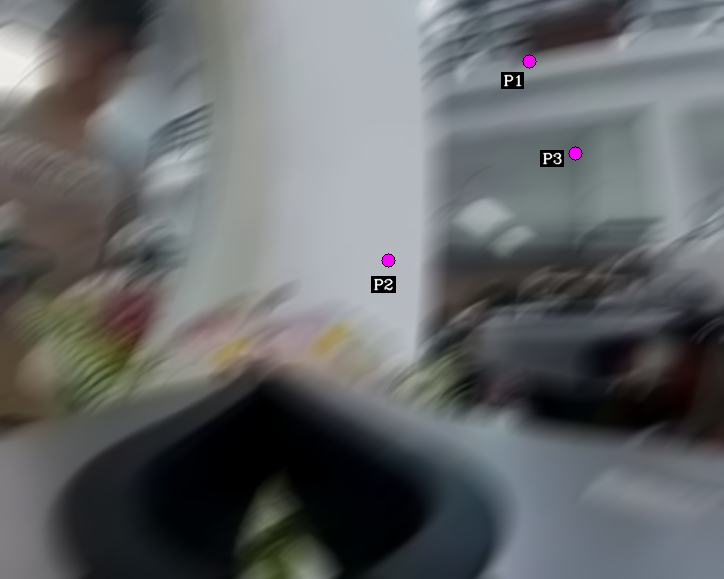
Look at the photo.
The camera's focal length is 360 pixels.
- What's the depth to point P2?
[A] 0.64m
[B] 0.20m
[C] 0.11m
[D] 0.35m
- A
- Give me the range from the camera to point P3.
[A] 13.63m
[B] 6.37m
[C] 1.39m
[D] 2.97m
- D
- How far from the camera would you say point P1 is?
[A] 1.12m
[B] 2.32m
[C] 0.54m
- B
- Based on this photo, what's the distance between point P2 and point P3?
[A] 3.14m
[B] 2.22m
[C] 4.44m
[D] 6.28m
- A
